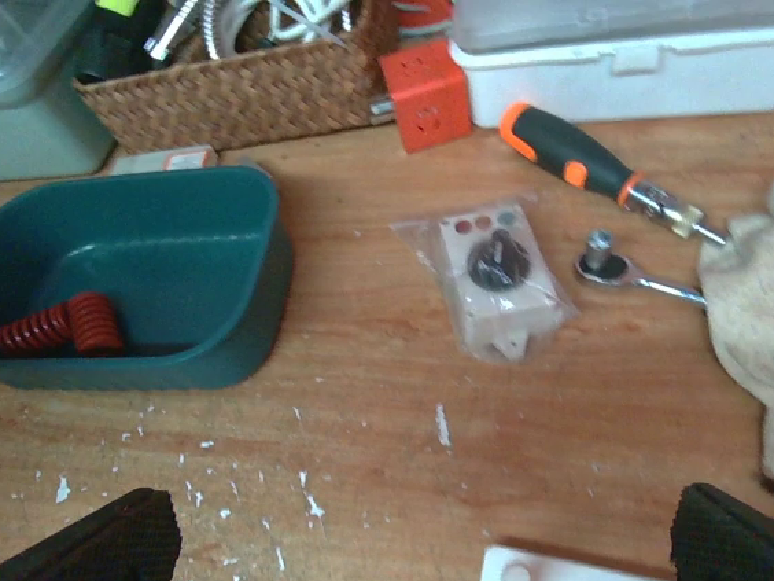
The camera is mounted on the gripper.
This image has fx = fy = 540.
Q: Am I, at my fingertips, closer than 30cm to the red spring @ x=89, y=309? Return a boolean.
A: false
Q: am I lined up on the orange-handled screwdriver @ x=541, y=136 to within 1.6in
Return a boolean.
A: false
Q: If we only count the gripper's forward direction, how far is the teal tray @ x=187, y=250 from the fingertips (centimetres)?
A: Looks like 34.4cm.
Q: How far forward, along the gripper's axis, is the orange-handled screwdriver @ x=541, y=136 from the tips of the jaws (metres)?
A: That'd be 0.350m.
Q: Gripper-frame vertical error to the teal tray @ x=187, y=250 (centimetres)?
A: Shift 6.9cm down.
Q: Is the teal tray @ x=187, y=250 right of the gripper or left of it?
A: Left, no doubt.
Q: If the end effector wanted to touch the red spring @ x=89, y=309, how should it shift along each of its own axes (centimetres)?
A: Go 24.6cm left, 9.0cm down and 27.4cm forward.
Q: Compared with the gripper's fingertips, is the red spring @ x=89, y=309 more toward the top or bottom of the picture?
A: The red spring @ x=89, y=309 is nearer the top of the picture than the gripper's fingertips.
